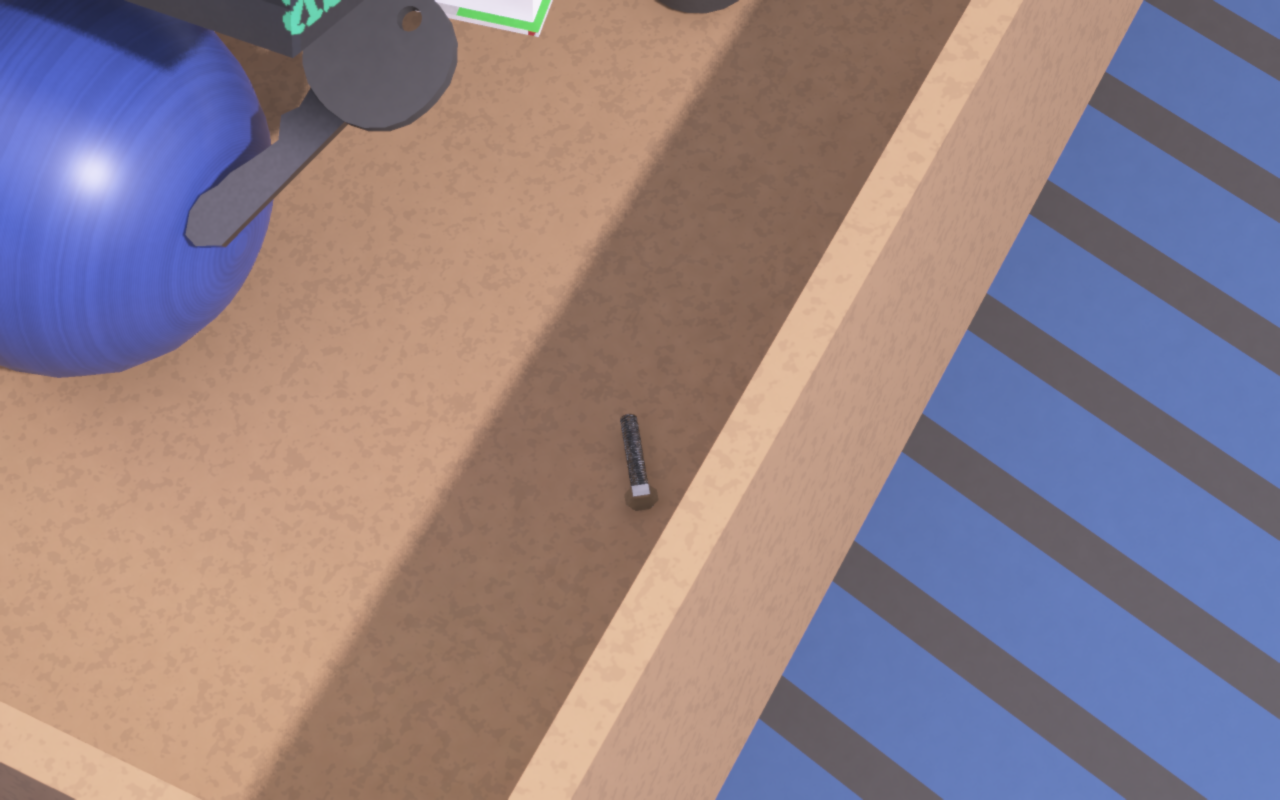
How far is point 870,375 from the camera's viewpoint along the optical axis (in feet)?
1.277

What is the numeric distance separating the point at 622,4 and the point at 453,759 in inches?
6.08

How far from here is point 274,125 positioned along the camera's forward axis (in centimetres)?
47.4

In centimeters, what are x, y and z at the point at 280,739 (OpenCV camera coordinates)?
(-5.6, 5.3, 40.8)

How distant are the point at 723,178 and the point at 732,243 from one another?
1.4 centimetres

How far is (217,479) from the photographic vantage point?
0.434 m

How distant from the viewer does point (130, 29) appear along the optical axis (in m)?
0.406

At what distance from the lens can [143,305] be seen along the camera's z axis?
0.409 meters

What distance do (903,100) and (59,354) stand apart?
6.21 inches

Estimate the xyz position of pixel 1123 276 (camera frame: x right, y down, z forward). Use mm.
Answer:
(84, -21, 451)

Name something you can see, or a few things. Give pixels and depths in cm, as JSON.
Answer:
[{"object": "bolt", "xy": [636, 467], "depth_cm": 42.7}]

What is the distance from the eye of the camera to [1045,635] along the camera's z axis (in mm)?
415

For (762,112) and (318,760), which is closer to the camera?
(318,760)

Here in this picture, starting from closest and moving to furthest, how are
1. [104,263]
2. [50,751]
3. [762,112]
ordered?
[50,751]
[104,263]
[762,112]

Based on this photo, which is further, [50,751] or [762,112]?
[762,112]

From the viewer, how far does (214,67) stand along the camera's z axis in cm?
41.5

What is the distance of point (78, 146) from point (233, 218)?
26 millimetres

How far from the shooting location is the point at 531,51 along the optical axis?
18.90 inches
